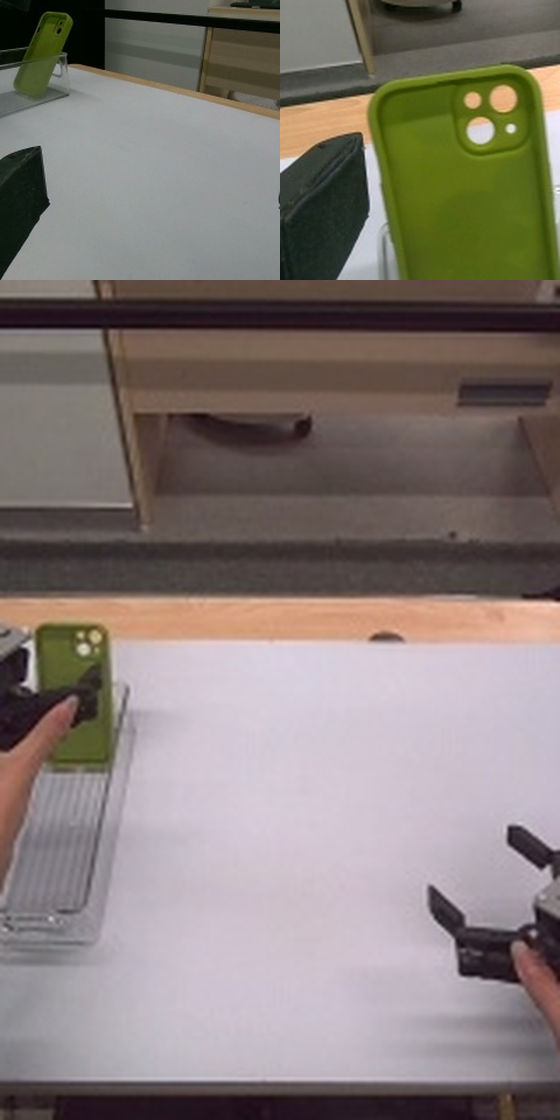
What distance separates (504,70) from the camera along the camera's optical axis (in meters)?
0.16

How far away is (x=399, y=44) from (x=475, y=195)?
1.54 meters

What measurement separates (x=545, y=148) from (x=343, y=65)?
1359mm

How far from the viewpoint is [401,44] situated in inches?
64.79

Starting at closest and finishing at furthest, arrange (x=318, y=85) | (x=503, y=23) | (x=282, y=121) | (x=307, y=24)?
(x=282, y=121), (x=307, y=24), (x=318, y=85), (x=503, y=23)

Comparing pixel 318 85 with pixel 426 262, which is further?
pixel 318 85

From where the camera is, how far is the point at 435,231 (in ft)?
0.57

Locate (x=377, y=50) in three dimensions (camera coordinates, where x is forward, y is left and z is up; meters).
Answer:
(1.643, 0.178, 0.394)

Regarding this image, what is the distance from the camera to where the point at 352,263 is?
0.821 feet

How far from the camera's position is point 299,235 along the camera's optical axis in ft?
0.23

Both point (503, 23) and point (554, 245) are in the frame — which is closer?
point (554, 245)

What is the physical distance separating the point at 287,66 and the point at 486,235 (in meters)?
1.39

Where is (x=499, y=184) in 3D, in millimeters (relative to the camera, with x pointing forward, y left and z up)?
(171, -38, -21)

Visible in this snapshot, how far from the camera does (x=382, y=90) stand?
0.517 ft

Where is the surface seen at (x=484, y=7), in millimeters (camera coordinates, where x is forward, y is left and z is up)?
(1812, -326, 670)

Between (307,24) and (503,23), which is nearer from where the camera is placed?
(307,24)

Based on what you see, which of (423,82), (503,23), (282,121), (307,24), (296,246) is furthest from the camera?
(503,23)

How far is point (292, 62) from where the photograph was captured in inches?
55.68

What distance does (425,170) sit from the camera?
6.68 inches

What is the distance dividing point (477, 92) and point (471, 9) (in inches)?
70.24

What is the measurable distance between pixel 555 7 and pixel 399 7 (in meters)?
0.80

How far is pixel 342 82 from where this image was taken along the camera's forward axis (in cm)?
148.0

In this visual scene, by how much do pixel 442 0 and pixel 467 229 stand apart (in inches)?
68.11
